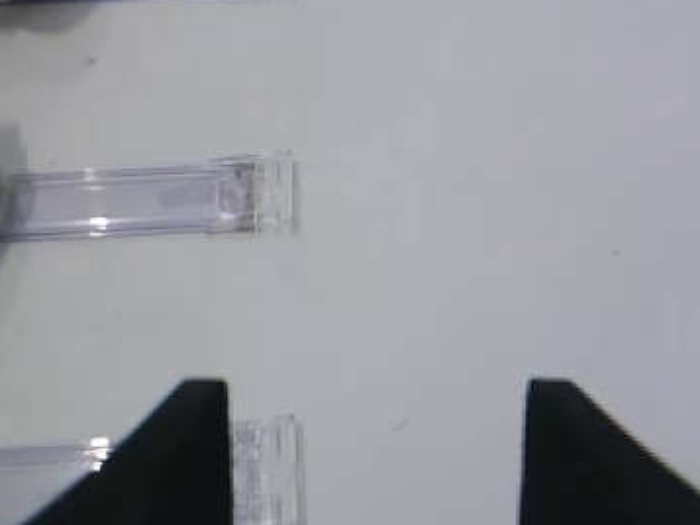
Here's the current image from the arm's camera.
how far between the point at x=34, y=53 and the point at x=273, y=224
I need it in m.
roughly 0.143 metres
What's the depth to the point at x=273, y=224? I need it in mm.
It's roughly 374 millimetres from the lens.
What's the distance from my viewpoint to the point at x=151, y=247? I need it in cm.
The depth is 36.5 centimetres.
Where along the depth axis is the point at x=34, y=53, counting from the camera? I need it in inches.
Roughly 16.7 inches from the viewpoint.
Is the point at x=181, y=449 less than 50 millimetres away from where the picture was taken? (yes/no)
no
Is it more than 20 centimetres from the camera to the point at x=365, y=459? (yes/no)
yes
